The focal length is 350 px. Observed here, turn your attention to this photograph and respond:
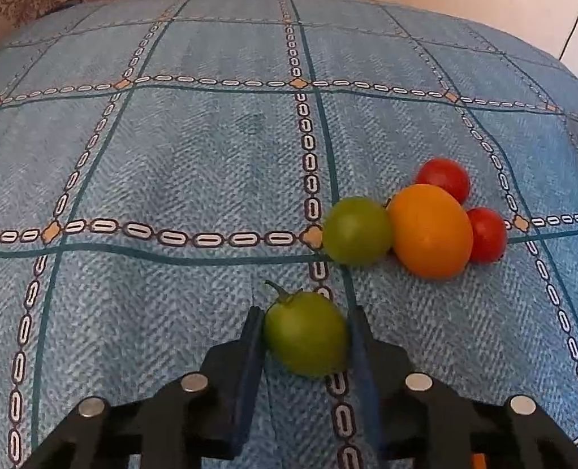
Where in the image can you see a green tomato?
[306,334]

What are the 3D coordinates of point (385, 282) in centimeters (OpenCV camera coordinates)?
(4.1, 2.1, 14.4)

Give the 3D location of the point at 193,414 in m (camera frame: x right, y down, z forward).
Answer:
(-0.023, 0.042, 0.071)

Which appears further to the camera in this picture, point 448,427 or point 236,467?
point 236,467

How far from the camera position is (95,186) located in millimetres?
154

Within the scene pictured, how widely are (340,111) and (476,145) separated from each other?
0.319 ft

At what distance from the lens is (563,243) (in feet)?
0.540

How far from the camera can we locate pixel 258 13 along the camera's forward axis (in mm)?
311

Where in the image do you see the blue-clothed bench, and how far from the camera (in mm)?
[139,166], 165 mm

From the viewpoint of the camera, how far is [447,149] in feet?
0.668

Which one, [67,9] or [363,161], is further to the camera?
[67,9]

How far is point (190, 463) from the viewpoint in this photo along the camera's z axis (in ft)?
0.185

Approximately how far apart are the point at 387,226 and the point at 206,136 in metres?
0.112

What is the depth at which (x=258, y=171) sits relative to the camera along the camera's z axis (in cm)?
17.5

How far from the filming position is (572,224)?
0.572ft

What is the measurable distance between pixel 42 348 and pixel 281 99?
0.195 meters

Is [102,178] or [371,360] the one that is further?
[102,178]

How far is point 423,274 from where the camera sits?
5.45 inches

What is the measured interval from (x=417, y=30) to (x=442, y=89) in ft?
0.495
